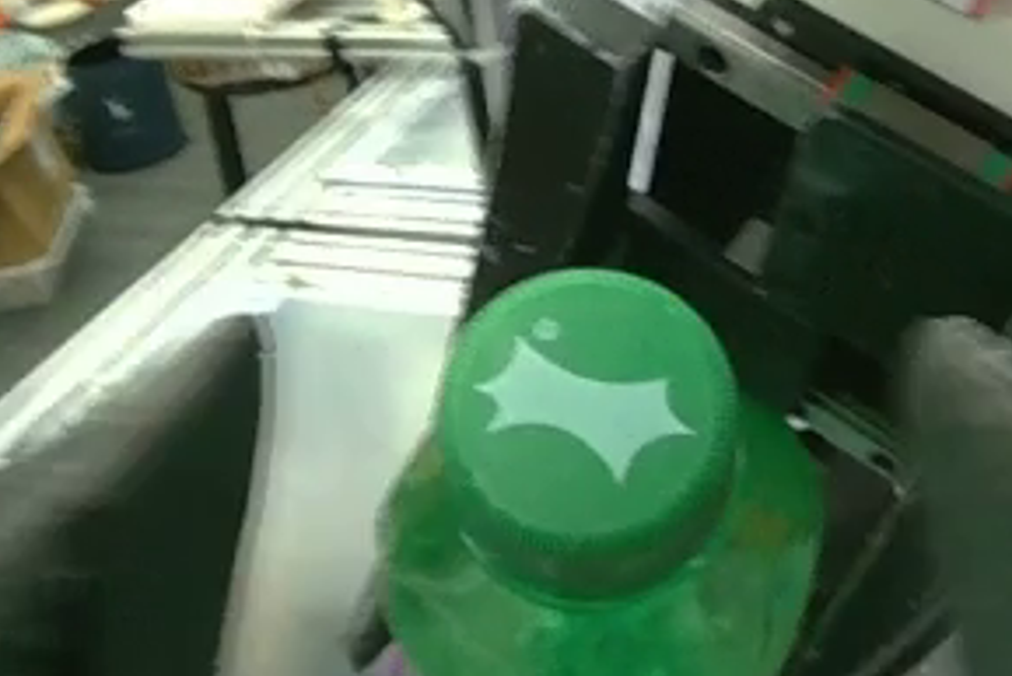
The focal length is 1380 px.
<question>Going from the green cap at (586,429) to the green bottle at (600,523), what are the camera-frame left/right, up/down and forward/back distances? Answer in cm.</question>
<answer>0.1 right; 0.8 down; 0.4 back</answer>
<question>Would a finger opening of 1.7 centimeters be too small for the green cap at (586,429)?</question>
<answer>Yes.</answer>
